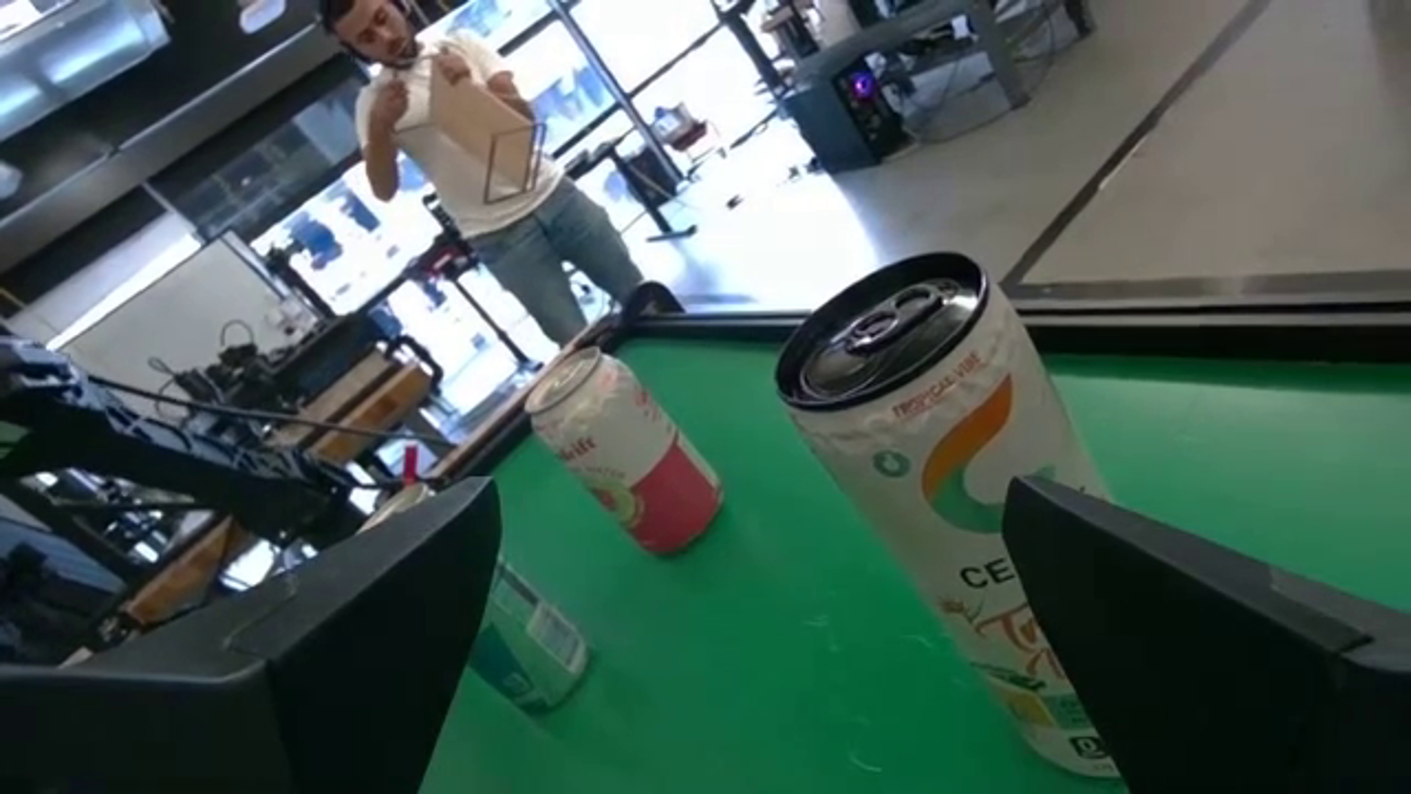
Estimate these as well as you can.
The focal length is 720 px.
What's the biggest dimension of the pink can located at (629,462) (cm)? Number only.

13.5

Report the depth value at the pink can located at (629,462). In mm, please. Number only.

404

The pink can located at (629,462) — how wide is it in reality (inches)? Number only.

2.5

